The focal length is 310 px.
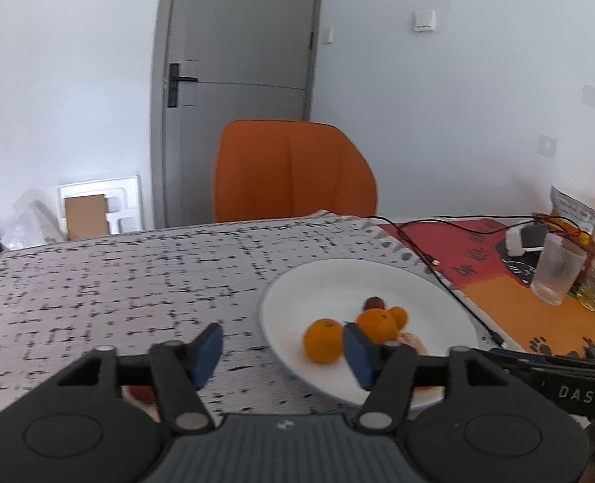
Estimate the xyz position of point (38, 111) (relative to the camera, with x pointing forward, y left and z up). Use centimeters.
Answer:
(105.8, 128.4, 67.6)

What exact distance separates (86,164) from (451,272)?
163.5 cm

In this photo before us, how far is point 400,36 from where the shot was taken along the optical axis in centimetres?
98.7

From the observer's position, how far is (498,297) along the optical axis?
0.392 meters

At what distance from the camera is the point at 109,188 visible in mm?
1387

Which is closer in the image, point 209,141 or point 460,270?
point 460,270

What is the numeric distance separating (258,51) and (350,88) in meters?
0.542

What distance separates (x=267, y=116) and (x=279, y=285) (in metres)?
1.518

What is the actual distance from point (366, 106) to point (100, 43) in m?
1.324

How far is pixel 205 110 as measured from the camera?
4.802 ft

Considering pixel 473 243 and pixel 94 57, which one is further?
pixel 94 57

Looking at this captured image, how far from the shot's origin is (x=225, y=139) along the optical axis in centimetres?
68.3

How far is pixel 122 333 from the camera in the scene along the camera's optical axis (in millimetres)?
245

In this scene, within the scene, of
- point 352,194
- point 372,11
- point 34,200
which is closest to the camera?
point 352,194

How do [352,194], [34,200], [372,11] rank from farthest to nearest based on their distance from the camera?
1. [34,200]
2. [372,11]
3. [352,194]

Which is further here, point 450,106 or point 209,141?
point 209,141

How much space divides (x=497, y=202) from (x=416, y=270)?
579mm

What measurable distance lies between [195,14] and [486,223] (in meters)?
1.556

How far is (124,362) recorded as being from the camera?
82 millimetres

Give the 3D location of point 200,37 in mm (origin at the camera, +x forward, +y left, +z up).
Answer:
(1278, 471, 1035)

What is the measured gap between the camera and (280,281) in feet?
0.985

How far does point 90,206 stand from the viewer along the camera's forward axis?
1.339 metres

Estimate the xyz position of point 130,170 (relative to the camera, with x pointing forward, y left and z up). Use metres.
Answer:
(1.431, 0.859, 0.376)
